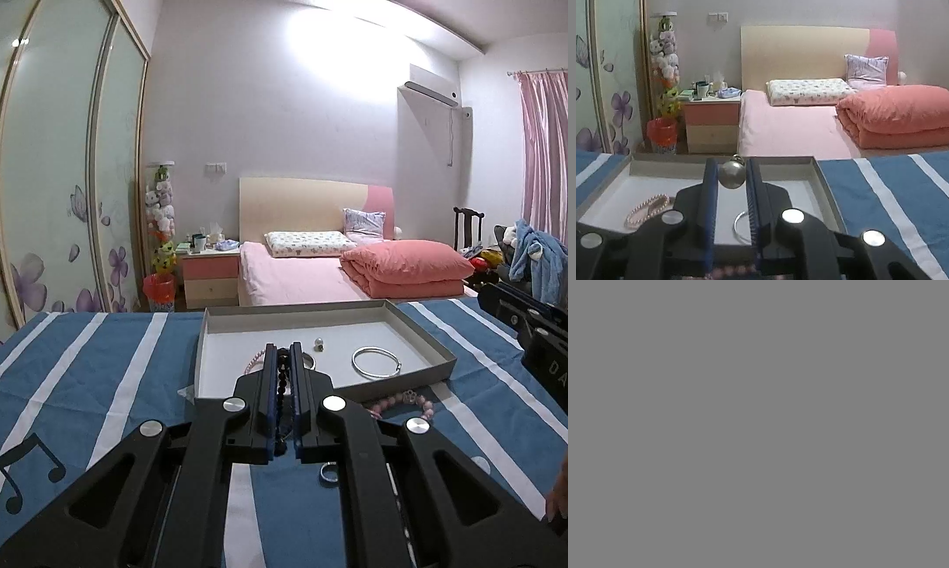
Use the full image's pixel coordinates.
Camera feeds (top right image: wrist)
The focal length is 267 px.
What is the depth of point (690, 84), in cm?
243.0
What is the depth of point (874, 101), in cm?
120.5
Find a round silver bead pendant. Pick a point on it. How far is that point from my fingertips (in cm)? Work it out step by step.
Where the fingertips would meet: at (733, 174), depth ≈ 12.9 cm
Round silver bead pendant: at (731, 174), depth ≈ 11.9 cm
Ahead = object depth - fingertip depth = 11.9 - 12.9 = -1.0 cm
Right of the fingertips ≈ -0.1 cm
Down from the fingertips ≈ -0.3 cm
Straight-line distance = √(ahead² + right² + down²) = √((-1.0)² + (-0.1)² + (-0.3)²) = 1.0 cm
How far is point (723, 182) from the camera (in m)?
0.120
